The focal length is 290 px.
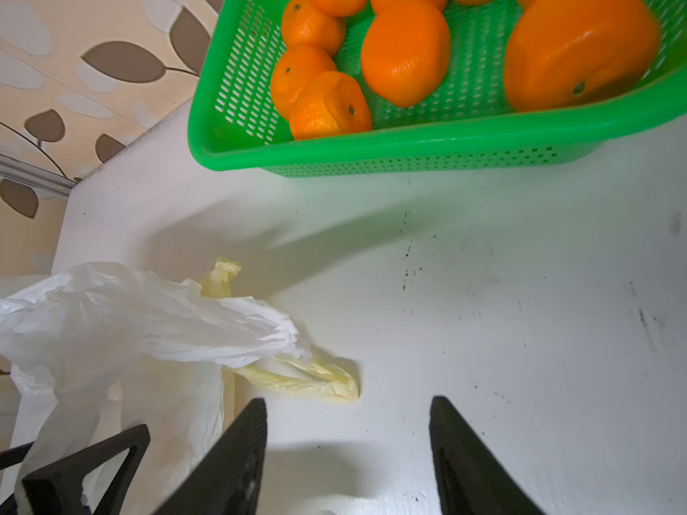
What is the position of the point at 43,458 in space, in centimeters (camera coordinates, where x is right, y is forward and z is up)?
(-18.8, 18.5, -11.8)

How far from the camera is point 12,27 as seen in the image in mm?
408

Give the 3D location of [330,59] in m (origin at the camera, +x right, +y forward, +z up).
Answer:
(-0.014, 0.300, 0.195)

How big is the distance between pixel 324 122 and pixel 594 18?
0.172 m

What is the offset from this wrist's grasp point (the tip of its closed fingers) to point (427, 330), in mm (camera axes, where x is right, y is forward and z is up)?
(64, 127, -3)

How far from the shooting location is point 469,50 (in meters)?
0.258

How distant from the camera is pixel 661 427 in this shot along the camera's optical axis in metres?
0.153

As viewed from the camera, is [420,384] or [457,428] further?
[420,384]

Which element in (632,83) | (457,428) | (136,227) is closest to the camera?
(457,428)

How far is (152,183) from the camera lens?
496 mm

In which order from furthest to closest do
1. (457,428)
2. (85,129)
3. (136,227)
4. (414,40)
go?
(85,129) → (136,227) → (414,40) → (457,428)

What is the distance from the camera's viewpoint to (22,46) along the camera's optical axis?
430 millimetres

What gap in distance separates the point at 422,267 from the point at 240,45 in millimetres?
295

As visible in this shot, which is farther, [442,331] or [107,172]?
[107,172]

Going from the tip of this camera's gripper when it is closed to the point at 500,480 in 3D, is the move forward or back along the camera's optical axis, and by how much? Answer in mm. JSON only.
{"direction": "back", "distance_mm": 31}

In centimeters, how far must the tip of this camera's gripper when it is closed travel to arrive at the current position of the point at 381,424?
14.9

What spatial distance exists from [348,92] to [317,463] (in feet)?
0.961

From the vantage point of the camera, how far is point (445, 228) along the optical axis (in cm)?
23.4

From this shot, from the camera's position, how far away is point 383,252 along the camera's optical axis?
256 millimetres

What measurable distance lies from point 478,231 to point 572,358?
0.316 ft

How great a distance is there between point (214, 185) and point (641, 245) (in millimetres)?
440

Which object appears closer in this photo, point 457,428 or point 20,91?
point 457,428

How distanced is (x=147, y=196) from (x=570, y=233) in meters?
0.581

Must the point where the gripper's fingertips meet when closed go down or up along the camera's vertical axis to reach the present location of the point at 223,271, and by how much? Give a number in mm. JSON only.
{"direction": "up", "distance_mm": 39}

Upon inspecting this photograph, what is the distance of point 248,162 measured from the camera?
9.03 inches

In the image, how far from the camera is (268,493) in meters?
0.256

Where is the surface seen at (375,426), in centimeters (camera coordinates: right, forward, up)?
(2.5, 22.6, -12.2)
